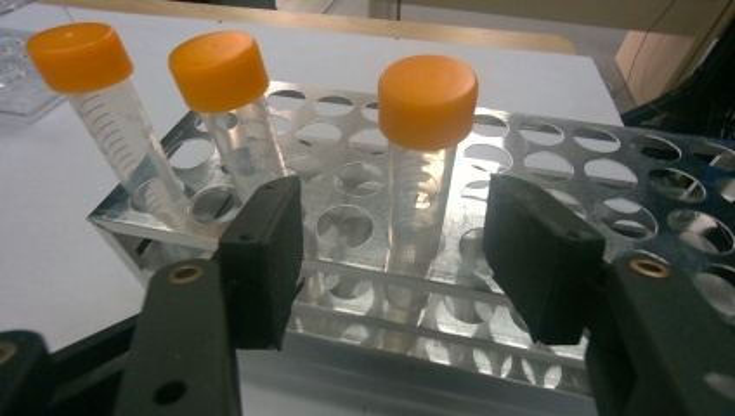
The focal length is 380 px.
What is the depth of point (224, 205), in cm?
13.4
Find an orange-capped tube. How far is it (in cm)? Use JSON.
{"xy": [215, 63], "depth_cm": 8.2}
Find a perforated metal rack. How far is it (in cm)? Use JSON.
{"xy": [643, 181], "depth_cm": 14.0}
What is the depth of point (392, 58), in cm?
36.7
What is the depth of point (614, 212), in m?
0.13
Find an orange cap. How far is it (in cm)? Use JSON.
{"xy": [427, 84], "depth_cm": 7.6}
